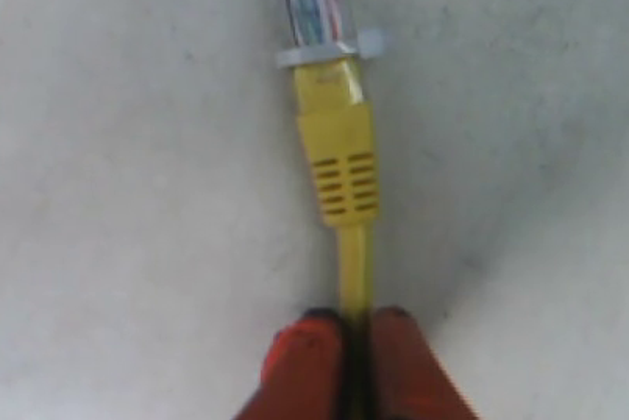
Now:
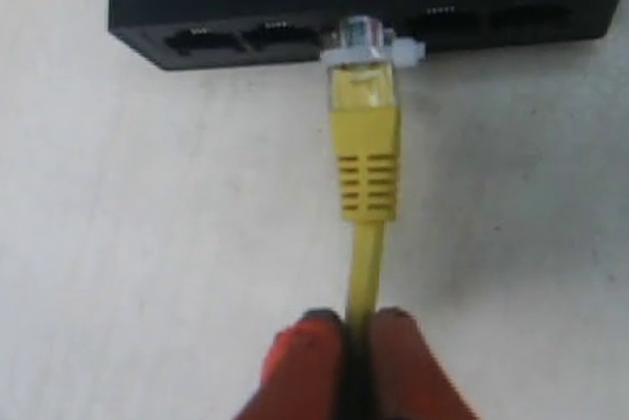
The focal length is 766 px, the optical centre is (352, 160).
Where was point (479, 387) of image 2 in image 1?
[27, 172]
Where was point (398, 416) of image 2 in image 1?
on the gripper
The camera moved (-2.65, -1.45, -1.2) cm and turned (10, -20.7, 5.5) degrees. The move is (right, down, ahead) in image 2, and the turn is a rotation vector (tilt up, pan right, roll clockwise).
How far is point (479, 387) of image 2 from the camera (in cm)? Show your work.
Match in image 1: (27, 172)
Lens distortion: small
Corrected for the turn = (27, 172) rotated by (-10, 20.7, -5.5) degrees = (327, 319)
Parallax in x = 327 - 479 = -152 px
Pixels from centre = 327 - 352 = -25 px
Depth = (focal length * move right - pixels from centre * move ahead) / parallax = (766 * (-2.65) - (-25) * (-1.2)) / (-152) = (-2029.9 - 30) / (-152) = -2059.9 / (-152) = 13.6 cm
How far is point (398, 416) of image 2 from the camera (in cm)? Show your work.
Match in image 1: it moves with the camera, so can't triangulate
Depth ~ 8.4 cm
